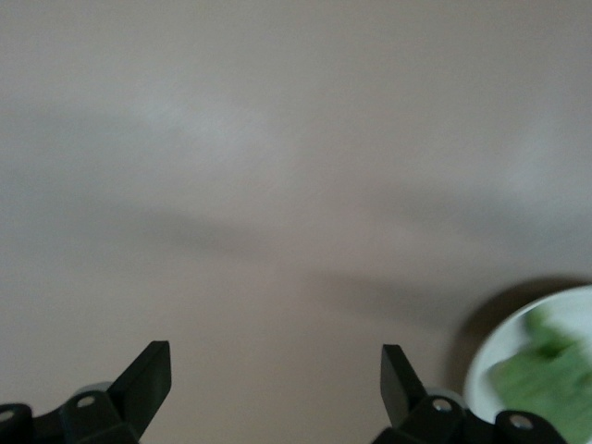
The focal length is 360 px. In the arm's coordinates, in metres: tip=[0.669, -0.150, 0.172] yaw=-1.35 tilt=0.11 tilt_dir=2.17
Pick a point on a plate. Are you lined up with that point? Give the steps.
Plate: pixel (568, 307)
Going straight down, the gripper lands at: (306, 268)
Error right in the image ≈ 0.228 m
Error up in the image ≈ -0.032 m
Image right, in the arm's axes = (cos(yaw), sin(yaw)) = (cos(-1.35), sin(-1.35)) = (0.219, -0.976)
Image up, in the arm's axes = (-sin(yaw), cos(yaw)) = (0.976, 0.219)
Move = error right × image right + error up × image up = 0.228 × (0.219, -0.976) + (-0.032) × (0.976, 0.219) = (0.019, -0.230) m
Goal = tip + move = (0.669, -0.150) + (0.019, -0.230) = (0.688, -0.380) m
Length of the move = √(0.019² + (-0.230)²) = 0.231 m
Lined up (within 0.02 m)? 0.231 ≥ 0.02, so no
